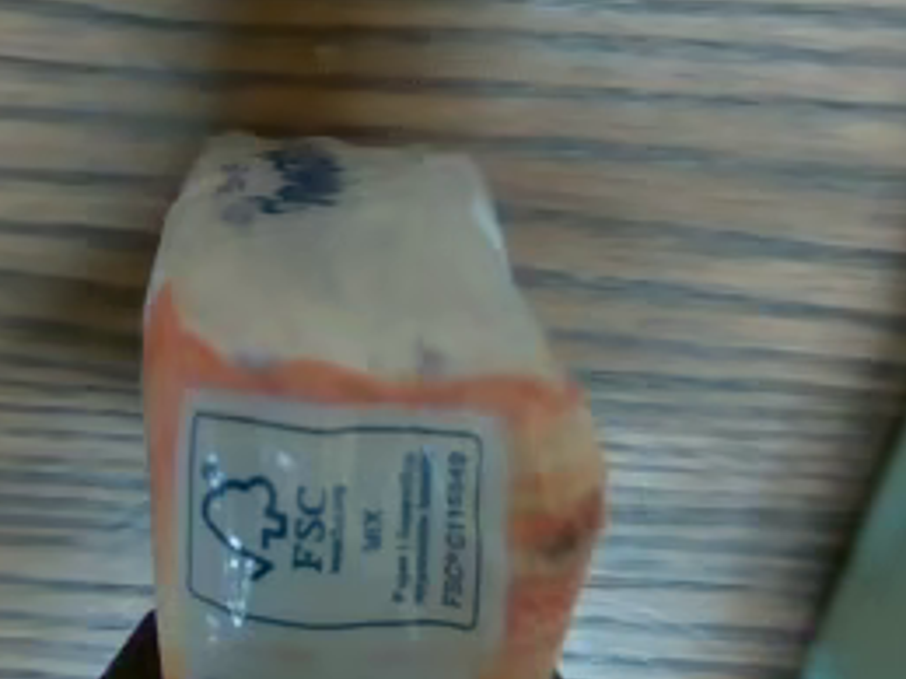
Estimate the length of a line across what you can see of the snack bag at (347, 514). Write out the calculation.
True span ~ 2.6 cm
Endpoints: (155, 514), (603, 514)
Span in pixels = 603 - 155 = 448 px
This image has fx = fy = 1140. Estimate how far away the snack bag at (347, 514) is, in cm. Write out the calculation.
Depth = focal length * true span / span in pixels = 1140 * 2.6 / 448 = 6.6 cm
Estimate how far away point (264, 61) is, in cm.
10.5
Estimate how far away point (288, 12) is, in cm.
10.4
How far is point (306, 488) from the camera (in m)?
0.062
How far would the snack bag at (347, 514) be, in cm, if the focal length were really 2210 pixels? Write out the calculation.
Depth = focal length * true span / span in pixels = 2210 * 2.6 / 448 = 12.8 cm
